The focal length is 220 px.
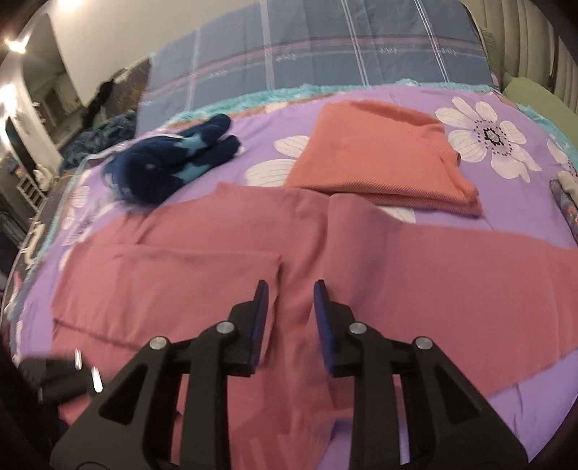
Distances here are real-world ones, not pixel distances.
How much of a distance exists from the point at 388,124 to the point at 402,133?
3.8 cm

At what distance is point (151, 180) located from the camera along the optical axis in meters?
0.25

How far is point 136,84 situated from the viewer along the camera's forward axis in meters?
0.75

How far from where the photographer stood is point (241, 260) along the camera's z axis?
0.576ft

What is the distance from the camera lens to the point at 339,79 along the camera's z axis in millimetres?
593

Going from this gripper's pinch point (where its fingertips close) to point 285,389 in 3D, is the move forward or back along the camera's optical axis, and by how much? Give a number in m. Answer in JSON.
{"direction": "back", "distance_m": 0.020}

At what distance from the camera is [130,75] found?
2.386 ft

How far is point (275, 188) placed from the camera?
0.678 ft

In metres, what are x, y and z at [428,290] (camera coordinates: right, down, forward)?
(0.087, 0.039, 0.115)

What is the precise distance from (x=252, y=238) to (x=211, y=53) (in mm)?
864

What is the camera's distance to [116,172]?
0.866 feet

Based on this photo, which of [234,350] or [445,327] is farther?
[445,327]

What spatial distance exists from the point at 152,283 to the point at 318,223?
170mm

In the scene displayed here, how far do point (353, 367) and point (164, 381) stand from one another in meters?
0.07

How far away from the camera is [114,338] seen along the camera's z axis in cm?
15.4

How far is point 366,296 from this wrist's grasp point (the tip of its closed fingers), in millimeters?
44

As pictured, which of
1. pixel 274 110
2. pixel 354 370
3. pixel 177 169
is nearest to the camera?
pixel 354 370

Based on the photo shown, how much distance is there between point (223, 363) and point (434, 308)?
118 millimetres

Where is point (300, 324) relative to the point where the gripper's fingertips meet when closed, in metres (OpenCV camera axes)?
(0.006, 0.025, 0.004)

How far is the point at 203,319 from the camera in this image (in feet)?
0.50

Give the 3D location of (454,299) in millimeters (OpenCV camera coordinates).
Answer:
(104, 45, 106)

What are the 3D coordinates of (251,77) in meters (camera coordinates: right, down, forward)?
(-0.131, -0.515, 0.623)

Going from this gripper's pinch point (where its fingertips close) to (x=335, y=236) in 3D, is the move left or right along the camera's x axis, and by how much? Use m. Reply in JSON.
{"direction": "right", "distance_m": 0.028}

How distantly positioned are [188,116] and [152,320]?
2.329 feet

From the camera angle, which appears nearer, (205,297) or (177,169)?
(205,297)

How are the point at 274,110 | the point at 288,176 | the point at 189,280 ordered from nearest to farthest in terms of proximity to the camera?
1. the point at 189,280
2. the point at 288,176
3. the point at 274,110
